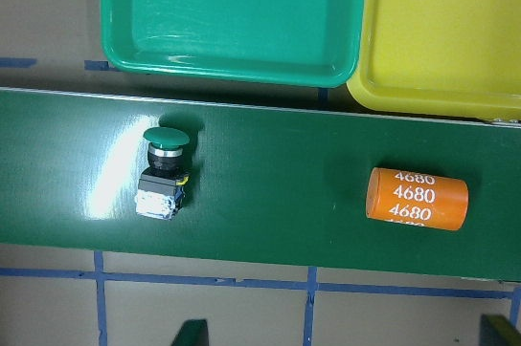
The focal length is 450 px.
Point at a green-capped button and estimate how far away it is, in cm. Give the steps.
Pixel: (165, 138)
Edges: (143, 135), (188, 141)
Size in pixels = √((188 − 143)² + (141 − 135)²) = 45 px
Real size ≈ 4.0 cm
Distance from the camera = focal length × real size ÷ size in pixels = 450 × 4.0 ÷ 45 = 40.0 cm
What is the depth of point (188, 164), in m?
0.415
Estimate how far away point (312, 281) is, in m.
0.510
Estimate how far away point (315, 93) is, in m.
0.465
